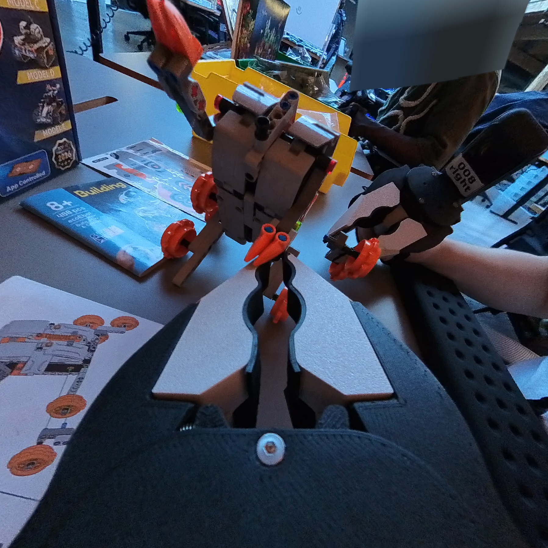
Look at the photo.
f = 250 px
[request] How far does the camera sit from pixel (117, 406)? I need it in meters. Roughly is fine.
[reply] I'd estimate 0.06 meters.
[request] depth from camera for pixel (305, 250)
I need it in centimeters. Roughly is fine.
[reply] 32 centimeters.
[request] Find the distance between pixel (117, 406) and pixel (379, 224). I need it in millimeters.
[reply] 287 millimeters
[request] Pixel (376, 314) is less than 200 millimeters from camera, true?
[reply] no
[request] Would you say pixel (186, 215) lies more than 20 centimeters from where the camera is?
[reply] yes
